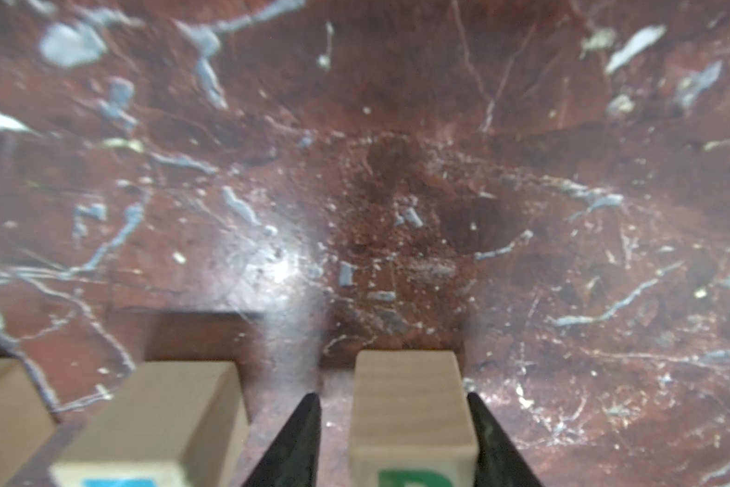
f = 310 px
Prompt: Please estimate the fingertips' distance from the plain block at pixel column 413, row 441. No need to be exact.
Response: 1 inch

